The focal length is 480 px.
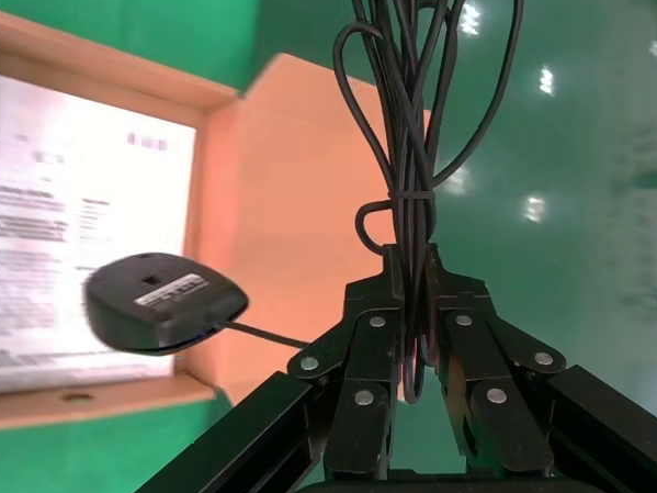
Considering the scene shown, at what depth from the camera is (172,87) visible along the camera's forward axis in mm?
386

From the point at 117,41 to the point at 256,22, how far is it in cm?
13.5

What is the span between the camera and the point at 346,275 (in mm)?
443

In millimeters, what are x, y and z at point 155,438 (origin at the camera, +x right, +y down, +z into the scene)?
(-142, 159, 409)

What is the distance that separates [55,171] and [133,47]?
0.118 meters

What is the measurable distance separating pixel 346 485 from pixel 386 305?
60mm

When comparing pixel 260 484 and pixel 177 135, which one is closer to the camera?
pixel 260 484

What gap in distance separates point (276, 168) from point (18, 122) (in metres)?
0.178

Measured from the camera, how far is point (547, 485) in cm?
6.3

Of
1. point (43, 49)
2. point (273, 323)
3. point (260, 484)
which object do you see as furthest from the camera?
point (273, 323)

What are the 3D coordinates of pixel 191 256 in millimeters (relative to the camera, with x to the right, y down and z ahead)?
(-115, 9, 420)

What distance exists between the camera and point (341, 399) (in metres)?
0.089

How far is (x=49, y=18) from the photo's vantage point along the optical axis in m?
0.366

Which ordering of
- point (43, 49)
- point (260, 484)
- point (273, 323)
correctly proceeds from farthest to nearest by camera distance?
point (273, 323), point (43, 49), point (260, 484)

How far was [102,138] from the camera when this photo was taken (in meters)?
0.384

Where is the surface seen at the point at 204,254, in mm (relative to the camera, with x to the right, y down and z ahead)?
(-101, 7, 408)

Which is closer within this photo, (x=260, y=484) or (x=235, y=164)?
(x=260, y=484)

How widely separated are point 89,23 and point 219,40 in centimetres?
10.7

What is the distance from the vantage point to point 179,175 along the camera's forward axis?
0.419 m

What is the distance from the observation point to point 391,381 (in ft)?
0.305

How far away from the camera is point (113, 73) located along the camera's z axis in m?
0.367

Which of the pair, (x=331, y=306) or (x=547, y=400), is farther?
(x=331, y=306)

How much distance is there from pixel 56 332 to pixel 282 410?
0.334 meters
